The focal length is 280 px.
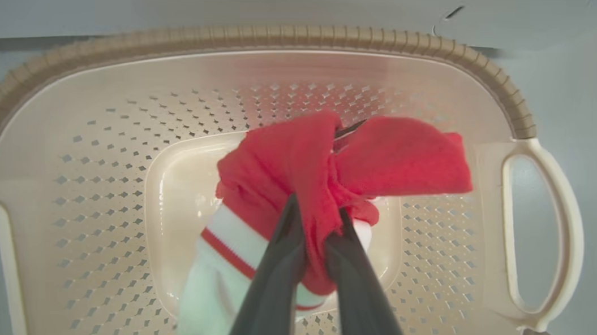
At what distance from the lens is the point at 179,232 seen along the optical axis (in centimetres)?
23.0

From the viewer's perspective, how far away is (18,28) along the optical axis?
0.149 m

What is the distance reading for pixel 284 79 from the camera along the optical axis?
0.442 feet

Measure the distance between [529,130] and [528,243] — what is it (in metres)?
0.278

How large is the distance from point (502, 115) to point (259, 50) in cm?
10.8

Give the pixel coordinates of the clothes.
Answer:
[290, 162]

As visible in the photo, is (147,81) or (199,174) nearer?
(147,81)

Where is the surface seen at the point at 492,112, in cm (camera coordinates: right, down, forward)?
(8.6, -2.4, 11.6)

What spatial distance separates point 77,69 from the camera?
0.104 m

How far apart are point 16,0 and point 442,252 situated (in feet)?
0.872

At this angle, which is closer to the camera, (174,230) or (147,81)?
(147,81)

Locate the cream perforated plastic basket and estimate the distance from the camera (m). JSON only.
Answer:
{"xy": [233, 38], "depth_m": 0.105}

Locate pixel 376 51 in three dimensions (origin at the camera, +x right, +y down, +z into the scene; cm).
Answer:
(3.2, -4.8, 10.9)

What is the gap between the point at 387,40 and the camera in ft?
0.345

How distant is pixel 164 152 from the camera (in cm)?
21.2

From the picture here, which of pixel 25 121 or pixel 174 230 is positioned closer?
pixel 25 121

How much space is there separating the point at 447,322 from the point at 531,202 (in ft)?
0.781

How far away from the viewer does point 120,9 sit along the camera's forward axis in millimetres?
146

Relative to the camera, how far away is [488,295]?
5.50 inches
